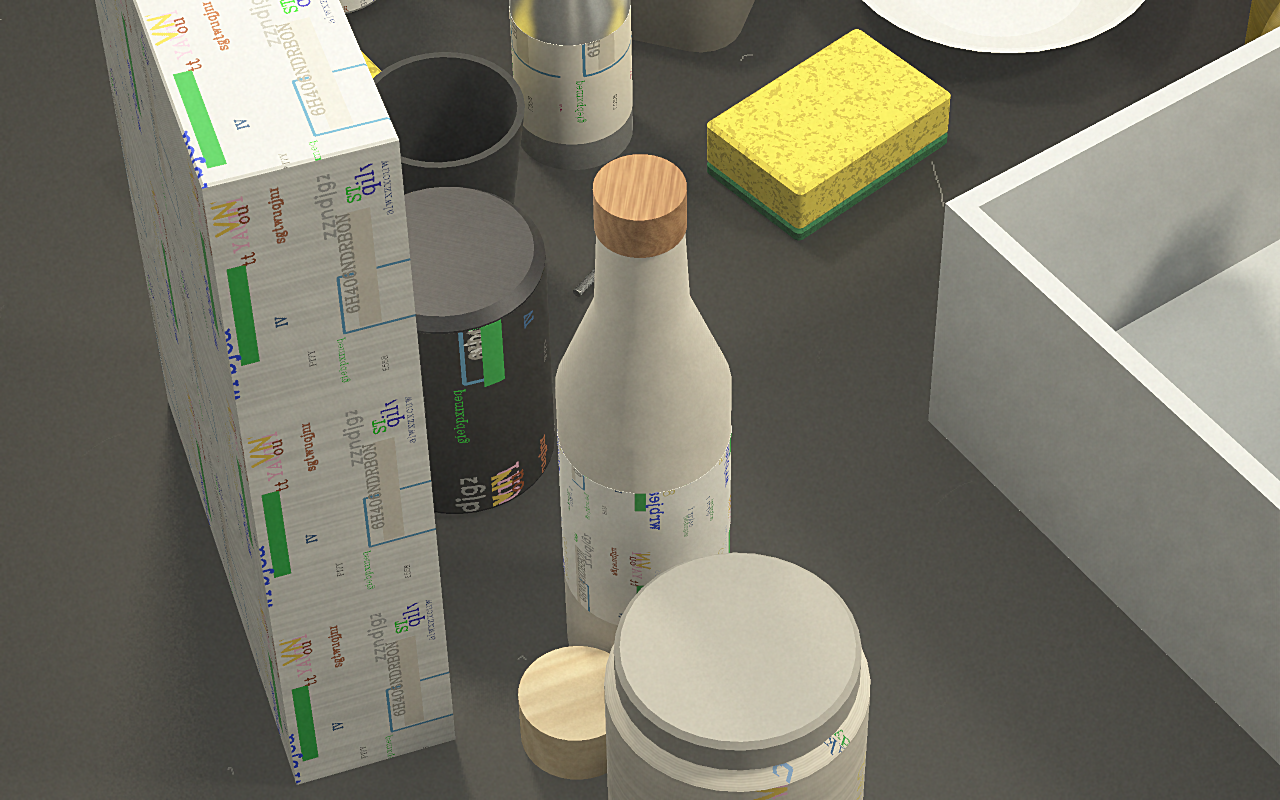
Out of the jar seen at column 736, row 687 and the sponge seen at column 827, row 134, closest to the camera is the jar.
The distance from the camera to the box seen at column 292, row 355 is 1.01 m.
The cylinder seen at column 565, row 712 and the jar seen at column 736, row 687 are 0.11 m apart.
In this image, the depth of the cylinder seen at column 565, row 712 is roughly 1.16 m.
From the viewpoint of this photo, pixel column 289, row 39 is 0.99 m away.
